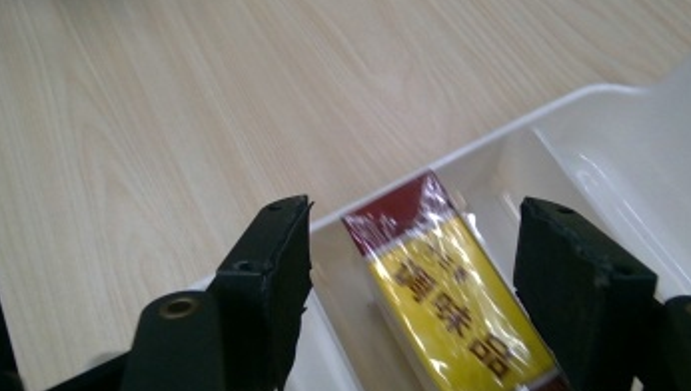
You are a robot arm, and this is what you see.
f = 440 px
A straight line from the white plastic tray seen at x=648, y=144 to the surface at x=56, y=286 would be 0.297 m long.
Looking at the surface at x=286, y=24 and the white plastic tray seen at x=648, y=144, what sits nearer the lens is the white plastic tray seen at x=648, y=144.
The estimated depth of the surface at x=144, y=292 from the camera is 0.223 m.
